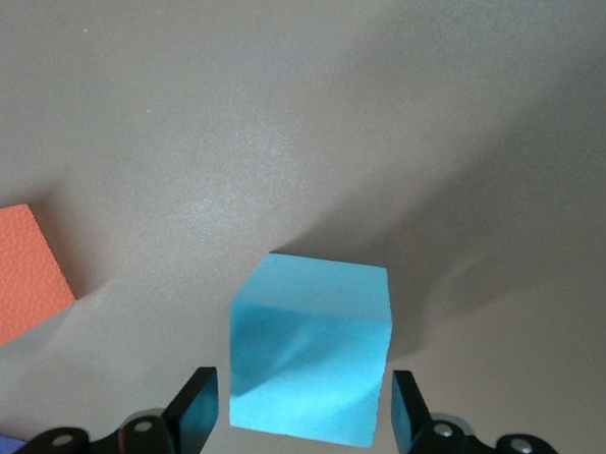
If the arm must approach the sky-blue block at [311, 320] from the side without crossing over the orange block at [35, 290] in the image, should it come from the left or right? right
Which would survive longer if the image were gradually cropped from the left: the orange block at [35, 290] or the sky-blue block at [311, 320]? the sky-blue block
